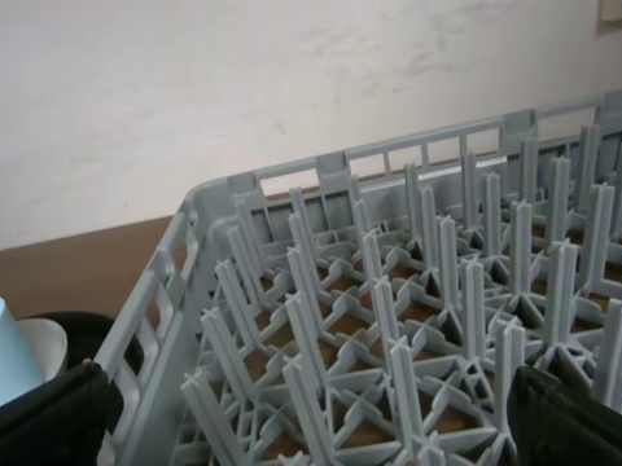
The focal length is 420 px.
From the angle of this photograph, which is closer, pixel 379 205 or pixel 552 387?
pixel 552 387

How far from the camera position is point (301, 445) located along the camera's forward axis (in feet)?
0.860

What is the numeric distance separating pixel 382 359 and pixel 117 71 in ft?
1.654

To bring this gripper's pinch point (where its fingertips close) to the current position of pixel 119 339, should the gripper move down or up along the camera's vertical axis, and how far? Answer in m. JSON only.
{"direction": "down", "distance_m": 0.028}

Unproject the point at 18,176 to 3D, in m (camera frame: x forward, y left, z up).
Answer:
(0.635, 0.449, 0.087)

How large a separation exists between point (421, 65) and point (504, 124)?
17.3cm

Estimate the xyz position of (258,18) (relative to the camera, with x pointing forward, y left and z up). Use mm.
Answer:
(521, 66, 268)

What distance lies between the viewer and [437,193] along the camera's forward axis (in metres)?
0.440

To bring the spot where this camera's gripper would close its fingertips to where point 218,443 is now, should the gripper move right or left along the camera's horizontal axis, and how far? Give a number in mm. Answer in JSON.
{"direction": "left", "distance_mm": 52}

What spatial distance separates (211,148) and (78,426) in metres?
0.553

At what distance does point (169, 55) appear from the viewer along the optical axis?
544 millimetres

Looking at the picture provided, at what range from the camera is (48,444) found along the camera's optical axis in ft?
0.244

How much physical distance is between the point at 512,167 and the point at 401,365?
309 mm

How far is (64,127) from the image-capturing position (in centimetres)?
59.5

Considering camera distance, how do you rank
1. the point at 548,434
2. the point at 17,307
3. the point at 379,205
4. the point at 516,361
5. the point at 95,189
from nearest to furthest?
the point at 548,434 < the point at 516,361 < the point at 379,205 < the point at 17,307 < the point at 95,189

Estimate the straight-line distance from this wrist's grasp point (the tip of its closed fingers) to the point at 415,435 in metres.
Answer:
0.165

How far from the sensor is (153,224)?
0.651 m

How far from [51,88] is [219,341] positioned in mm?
501

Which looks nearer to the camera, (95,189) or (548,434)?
(548,434)

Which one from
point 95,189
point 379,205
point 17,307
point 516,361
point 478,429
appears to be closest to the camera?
point 516,361

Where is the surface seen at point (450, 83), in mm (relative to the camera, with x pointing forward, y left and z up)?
(550, -182, 196)

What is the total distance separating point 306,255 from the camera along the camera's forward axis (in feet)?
1.259

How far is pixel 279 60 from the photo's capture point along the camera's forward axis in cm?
54.3

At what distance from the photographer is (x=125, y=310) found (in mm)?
271

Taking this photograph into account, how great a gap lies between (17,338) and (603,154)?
572 mm

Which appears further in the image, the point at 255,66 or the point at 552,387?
the point at 255,66

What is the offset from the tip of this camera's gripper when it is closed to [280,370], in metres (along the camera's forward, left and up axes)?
(0.216, 0.021, -0.068)
